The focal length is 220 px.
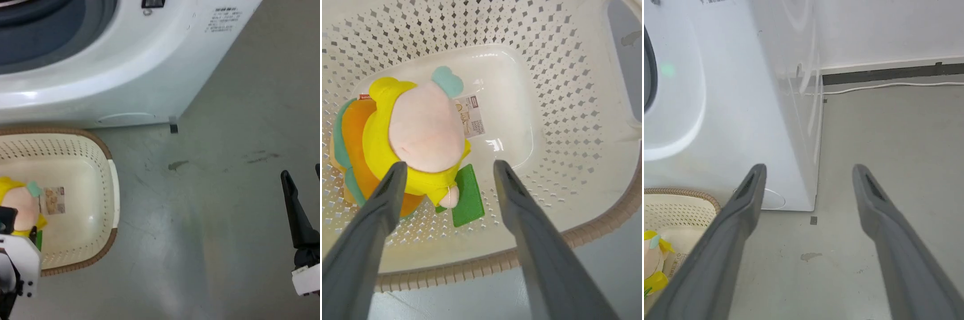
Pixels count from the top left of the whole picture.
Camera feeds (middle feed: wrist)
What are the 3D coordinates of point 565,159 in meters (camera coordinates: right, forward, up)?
(0.091, 0.252, 0.001)

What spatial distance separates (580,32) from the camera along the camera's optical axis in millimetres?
199

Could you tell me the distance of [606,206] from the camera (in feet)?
0.565

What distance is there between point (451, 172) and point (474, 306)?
235 mm

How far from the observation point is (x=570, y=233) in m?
0.162

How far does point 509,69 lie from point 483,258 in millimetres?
239

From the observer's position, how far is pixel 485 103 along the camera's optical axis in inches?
11.68

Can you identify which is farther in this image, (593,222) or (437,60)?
(437,60)

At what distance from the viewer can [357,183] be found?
189mm

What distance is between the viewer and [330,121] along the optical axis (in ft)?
0.714

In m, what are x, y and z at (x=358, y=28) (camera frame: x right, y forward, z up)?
(-0.122, 0.195, 0.130)

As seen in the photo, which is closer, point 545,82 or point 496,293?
point 545,82

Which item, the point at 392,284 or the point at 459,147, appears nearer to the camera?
the point at 392,284

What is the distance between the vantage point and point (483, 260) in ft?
0.502

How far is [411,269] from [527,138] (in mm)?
218

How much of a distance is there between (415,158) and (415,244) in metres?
0.073

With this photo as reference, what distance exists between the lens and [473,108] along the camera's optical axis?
295 millimetres
